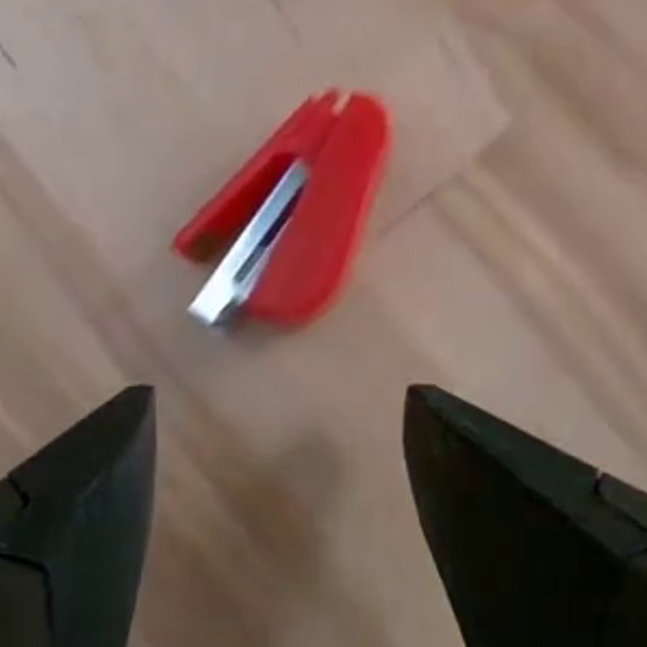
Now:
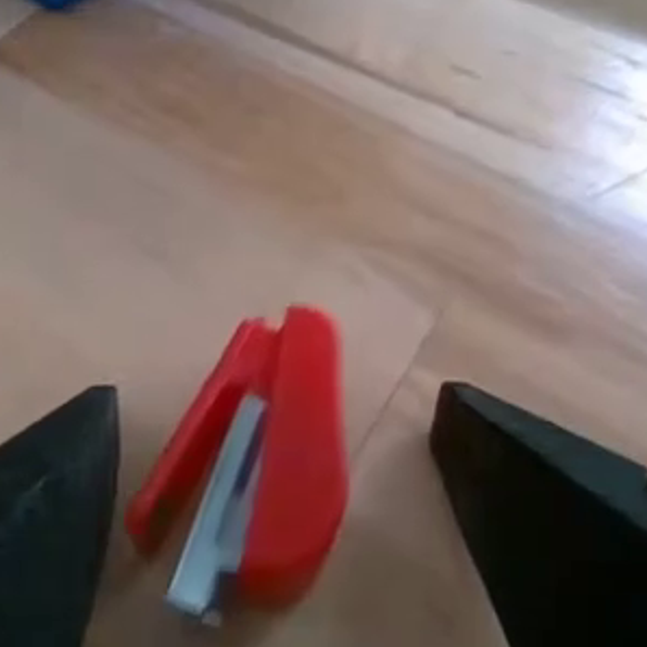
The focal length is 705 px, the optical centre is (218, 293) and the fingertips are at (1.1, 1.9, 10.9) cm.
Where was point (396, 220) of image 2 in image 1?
out of view
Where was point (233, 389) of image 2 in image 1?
[285, 156]
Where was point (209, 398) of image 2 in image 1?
[263, 159]
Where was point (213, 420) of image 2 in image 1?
[262, 178]
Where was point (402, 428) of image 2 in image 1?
[438, 222]
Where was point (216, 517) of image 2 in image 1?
[241, 260]
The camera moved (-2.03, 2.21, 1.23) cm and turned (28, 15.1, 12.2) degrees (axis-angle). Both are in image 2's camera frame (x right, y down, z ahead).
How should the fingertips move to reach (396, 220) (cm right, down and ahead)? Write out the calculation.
Match in image 1: out of view, so can't triangulate
Estimated depth ≈ 13.2 cm
Right of the camera = (x - centre x) · depth / focal length = (396 - 218) · 13.2 / 705 = 3.3 cm
Down from the camera = (y - centre y) · depth / focal length = (220 - 293) · 13.2 / 705 = -1.4 cm
Offset = (right, down, depth) - fingertips = (3.3, -1.4, 13.2) - (1.1, 1.9, 10.9) = (2.2, -3.3, 2.3) cm
Is that point where the fingertips would close? no
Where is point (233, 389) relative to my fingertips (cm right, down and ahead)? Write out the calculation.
Match in image 1: (285, 156)
Lens distortion: small
Corrected for the turn = (285, 156) rotated by (-28, -15.1, -12.2) degrees = (101, 518)
Parallax in x = 101 - 233 = -132 px
Pixels from centre = 101 - 218 = -117 px
Depth = (focal length · move right - pixels from centre · move ahead) / parallax = (705 · (-2.03) - (-117) · 1.23) / (-132) = (-1431.15 - (-143.91)) / (-132) = -1287.24 / (-132) = 9.8 cm
Right of the camera = (x - centre x) · depth / focal length = (233 - 218) · 9.8 / 705 = 0.2 cm
Down from the camera = (y - centre y) · depth / focal length = (389 - 293) · 9.8 / 705 = 1.3 cm
Offset = (right, down, depth) - fingertips = (0.2, 1.3, 9.8) - (1.1, 1.9, 10.9) = (-0.9, -0.6, -1.1) cm
Is that point where the fingertips would close? yes
